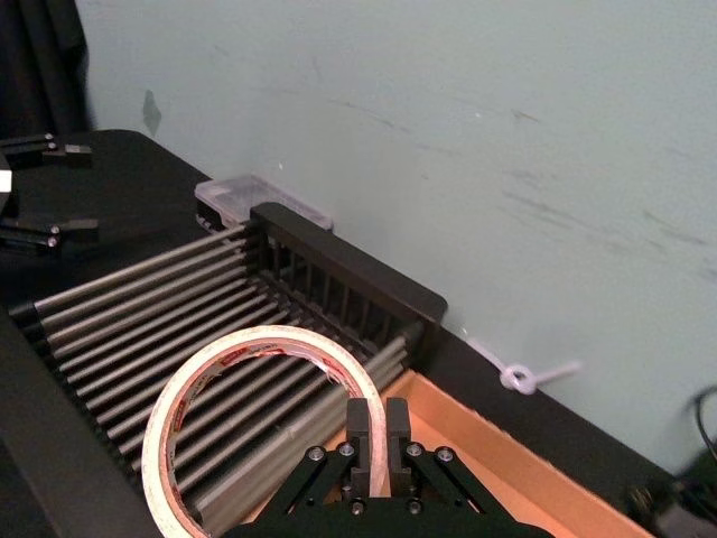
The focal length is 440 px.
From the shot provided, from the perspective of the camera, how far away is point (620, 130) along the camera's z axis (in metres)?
0.279

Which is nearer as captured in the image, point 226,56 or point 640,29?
point 640,29

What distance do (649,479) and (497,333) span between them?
156 millimetres

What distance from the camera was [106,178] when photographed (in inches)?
25.30

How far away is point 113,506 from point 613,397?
346 millimetres

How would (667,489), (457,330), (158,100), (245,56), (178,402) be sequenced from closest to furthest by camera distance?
(178,402) → (667,489) → (457,330) → (245,56) → (158,100)

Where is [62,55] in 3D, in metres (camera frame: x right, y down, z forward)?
(-0.605, -0.446, 0.884)

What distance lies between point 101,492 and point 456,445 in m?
0.238

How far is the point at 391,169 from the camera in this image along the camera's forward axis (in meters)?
0.425

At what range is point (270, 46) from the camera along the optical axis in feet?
1.587

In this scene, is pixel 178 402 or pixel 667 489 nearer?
pixel 178 402

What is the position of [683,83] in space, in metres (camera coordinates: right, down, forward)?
(0.184, -0.110, 0.249)

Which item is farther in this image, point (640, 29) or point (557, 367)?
point (557, 367)

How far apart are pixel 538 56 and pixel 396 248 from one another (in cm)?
22.0

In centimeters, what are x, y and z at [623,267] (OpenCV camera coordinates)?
(18.3, -0.6, 30.6)

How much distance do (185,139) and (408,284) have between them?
533 millimetres

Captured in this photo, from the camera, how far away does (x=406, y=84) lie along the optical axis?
0.380 m

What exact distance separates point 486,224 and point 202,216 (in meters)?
0.353

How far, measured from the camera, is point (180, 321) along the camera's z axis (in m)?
0.404

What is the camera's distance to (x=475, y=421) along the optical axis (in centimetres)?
31.7

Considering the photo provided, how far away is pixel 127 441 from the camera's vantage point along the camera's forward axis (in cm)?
30.2

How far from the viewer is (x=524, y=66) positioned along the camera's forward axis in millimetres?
305

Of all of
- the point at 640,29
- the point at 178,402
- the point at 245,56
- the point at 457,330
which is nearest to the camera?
the point at 178,402
